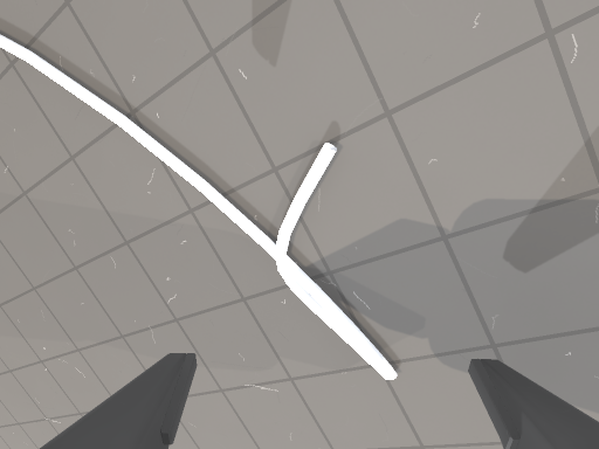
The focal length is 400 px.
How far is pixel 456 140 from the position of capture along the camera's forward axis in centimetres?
10.2

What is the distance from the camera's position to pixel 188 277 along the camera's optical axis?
15.7 cm

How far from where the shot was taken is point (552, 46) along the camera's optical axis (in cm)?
8.8

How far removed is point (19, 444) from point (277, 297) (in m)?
0.27

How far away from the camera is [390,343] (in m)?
0.13

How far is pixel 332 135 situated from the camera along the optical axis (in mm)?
113

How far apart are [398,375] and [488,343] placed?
0.03 meters

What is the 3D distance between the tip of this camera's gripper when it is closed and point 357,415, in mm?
60

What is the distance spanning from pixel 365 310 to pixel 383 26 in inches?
3.31

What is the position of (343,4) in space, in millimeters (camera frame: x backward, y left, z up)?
(-99, -11, 54)

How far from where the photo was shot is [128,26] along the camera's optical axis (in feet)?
0.40

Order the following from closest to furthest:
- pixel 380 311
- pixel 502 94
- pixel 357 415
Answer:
pixel 502 94 → pixel 380 311 → pixel 357 415

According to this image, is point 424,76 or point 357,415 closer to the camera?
point 424,76

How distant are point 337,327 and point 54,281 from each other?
140 millimetres

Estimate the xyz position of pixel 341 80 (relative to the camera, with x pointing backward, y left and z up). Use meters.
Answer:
(-0.107, -0.011, 0.038)

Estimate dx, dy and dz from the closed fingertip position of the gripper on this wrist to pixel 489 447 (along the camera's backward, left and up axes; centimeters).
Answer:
(-2.9, -5.6, -3.9)

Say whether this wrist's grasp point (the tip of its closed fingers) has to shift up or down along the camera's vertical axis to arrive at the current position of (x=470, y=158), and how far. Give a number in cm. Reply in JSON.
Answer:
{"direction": "up", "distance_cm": 5.3}

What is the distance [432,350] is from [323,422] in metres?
0.06

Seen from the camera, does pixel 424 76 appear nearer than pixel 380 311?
Yes

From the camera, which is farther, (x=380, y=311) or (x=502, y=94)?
(x=380, y=311)

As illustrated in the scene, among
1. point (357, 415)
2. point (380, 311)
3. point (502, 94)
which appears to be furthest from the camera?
point (357, 415)

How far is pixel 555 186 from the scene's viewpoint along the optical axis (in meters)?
0.10

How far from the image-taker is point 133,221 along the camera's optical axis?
0.15 metres

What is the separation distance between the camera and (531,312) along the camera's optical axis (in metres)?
0.11

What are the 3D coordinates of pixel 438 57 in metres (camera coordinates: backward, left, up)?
(-0.096, -0.033, 0.040)

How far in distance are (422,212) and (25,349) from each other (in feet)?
0.76
